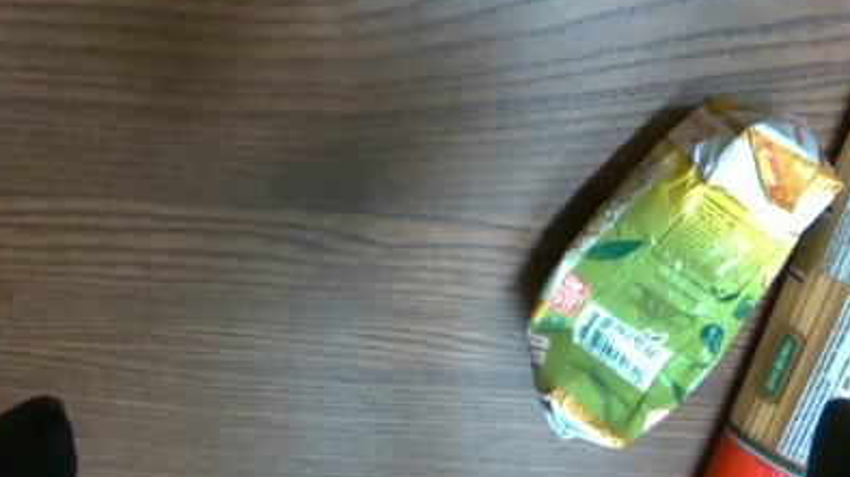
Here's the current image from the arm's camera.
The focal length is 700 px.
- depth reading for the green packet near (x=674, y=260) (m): 0.24
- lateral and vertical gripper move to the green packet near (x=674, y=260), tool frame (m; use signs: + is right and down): (+0.09, +0.06)
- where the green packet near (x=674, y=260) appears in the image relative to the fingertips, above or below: above
